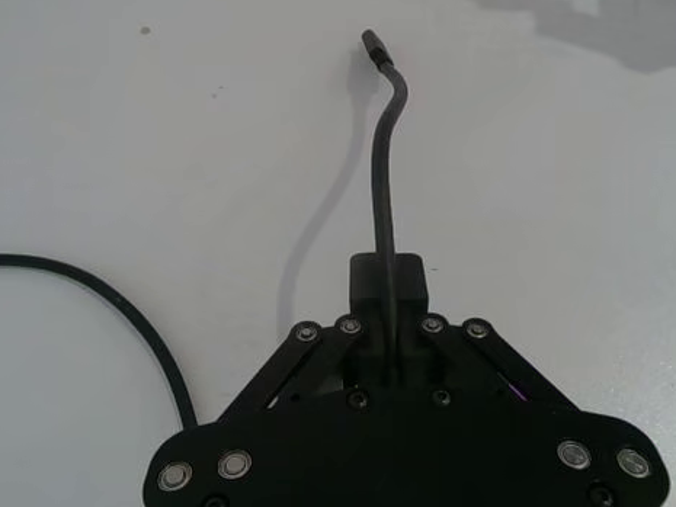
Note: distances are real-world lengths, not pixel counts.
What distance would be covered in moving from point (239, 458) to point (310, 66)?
20.5 centimetres

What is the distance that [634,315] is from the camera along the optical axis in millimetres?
192

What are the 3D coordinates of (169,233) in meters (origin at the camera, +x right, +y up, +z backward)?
(-0.068, 0.008, -0.236)

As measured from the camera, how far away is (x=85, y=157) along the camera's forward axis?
26.2cm

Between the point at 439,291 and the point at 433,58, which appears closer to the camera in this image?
the point at 439,291

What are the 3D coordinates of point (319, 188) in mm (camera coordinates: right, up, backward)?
(-8, 27, -235)

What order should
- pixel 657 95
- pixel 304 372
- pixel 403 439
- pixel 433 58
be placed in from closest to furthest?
1. pixel 403 439
2. pixel 304 372
3. pixel 657 95
4. pixel 433 58

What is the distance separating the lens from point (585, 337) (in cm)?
19.1

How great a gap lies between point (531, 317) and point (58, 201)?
201 mm

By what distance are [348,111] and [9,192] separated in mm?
154

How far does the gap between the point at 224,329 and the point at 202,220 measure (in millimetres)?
49

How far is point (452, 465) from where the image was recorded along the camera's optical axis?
10.0 centimetres

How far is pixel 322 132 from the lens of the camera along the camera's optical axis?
0.248m

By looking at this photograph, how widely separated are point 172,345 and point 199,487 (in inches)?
4.72

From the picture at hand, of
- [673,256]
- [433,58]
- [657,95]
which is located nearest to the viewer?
[673,256]

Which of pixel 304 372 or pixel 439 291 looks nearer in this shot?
pixel 304 372

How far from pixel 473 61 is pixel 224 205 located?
0.128 meters

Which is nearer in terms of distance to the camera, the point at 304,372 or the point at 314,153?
the point at 304,372

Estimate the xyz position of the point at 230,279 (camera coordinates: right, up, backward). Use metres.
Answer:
(-0.041, -0.010, -0.222)

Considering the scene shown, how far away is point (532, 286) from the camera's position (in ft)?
0.663

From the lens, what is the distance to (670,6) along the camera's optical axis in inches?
9.95

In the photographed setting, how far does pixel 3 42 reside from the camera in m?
0.307

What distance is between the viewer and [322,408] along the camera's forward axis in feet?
0.370
